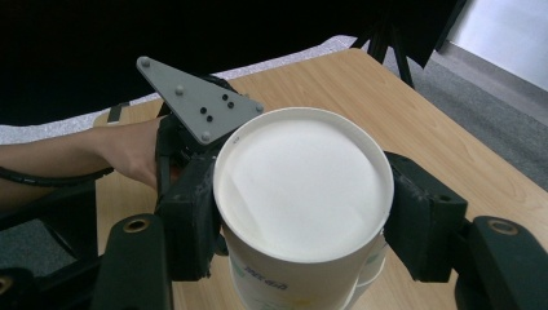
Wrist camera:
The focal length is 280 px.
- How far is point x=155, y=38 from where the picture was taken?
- 113.2 cm.
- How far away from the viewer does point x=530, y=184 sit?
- 41.3 cm.
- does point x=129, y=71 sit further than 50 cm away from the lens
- Yes.
